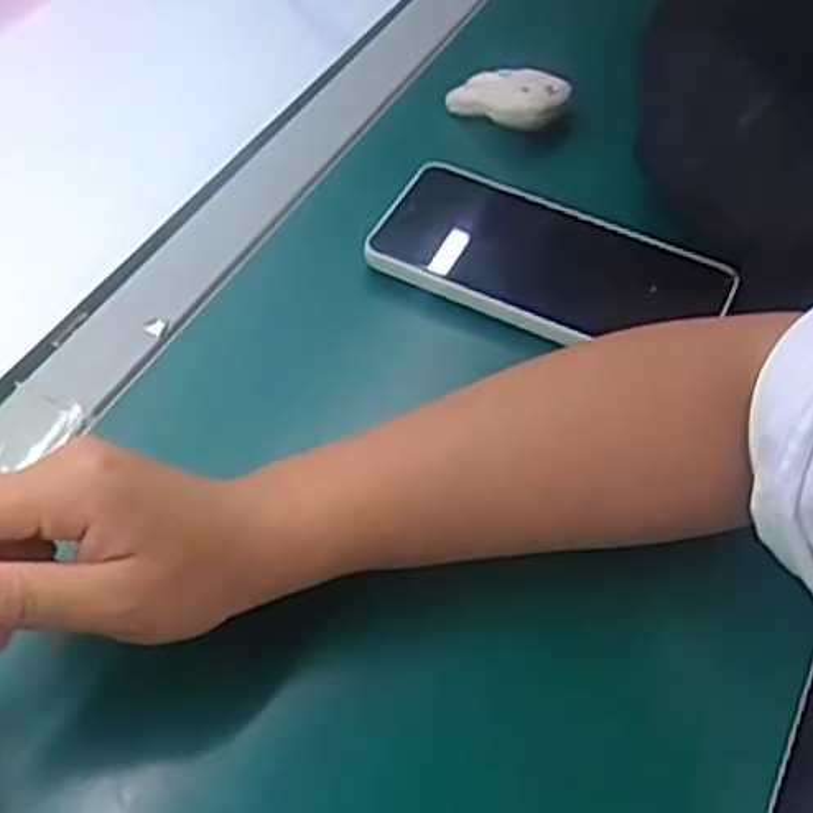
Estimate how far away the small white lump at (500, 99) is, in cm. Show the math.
Endpoints: (452, 89), (560, 115)
Physical span ~ 6.2 cm
Span in the image = sqrt((560 - 452)**2 + (115 - 89)**2) = 111 px
Focal length ~ 1000 px
Distance = focal length * physical span / span in the image = 1000 * 6.2 / 111 = 55.9 cm
